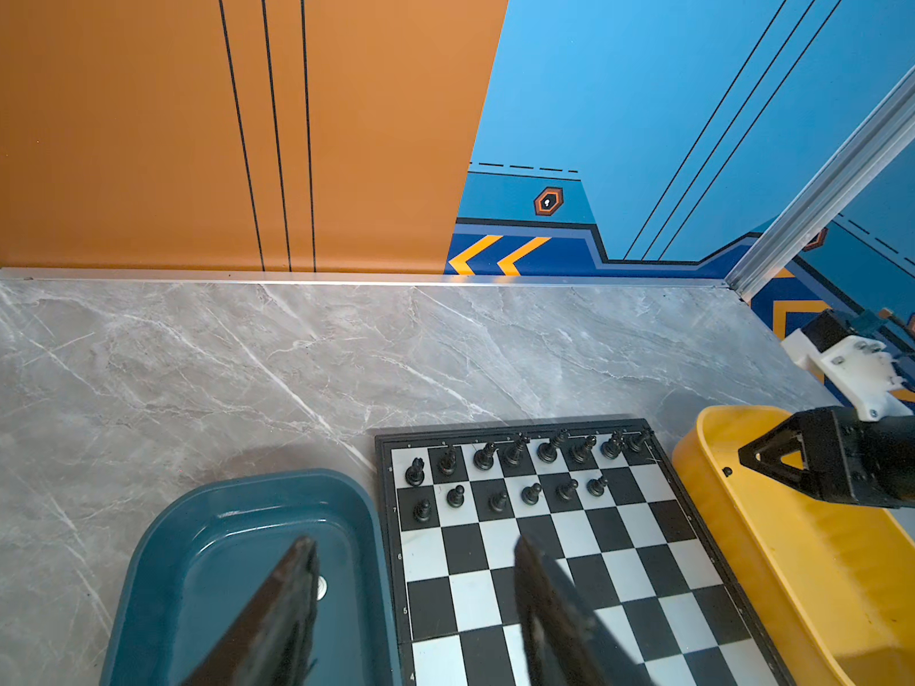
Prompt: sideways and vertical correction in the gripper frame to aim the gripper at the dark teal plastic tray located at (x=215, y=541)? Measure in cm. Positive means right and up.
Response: -16.2, -19.4

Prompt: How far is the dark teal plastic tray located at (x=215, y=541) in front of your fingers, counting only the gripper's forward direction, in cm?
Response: 15.1

